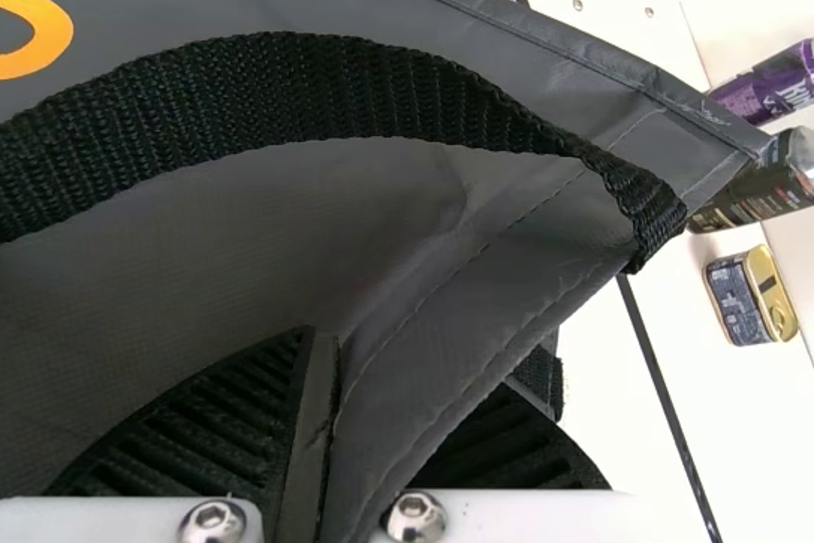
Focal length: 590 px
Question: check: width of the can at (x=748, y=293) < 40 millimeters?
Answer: No.

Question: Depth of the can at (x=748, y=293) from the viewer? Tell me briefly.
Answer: The camera is 581 millimeters from the can at (x=748, y=293).

